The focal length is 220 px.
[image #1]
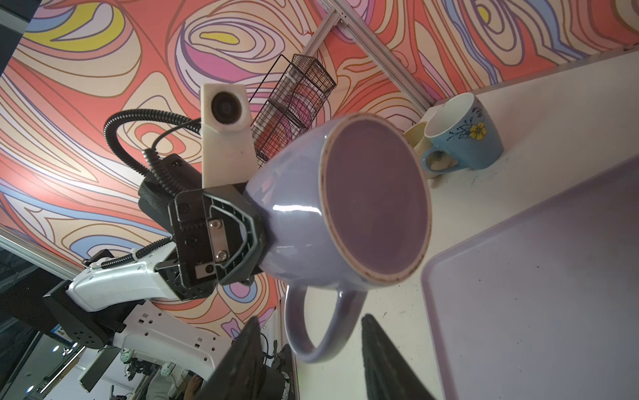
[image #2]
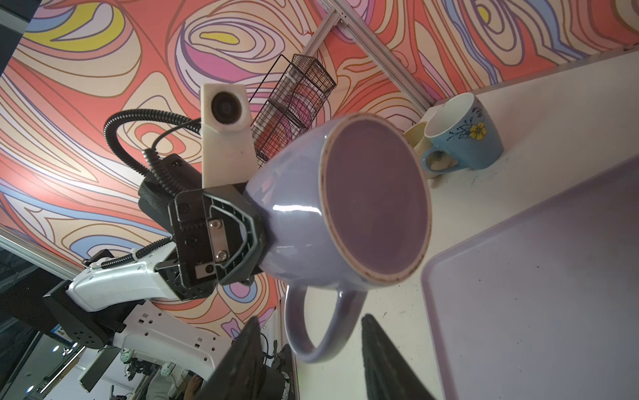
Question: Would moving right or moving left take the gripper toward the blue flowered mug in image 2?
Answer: right

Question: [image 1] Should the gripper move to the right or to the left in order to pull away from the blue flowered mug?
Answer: left

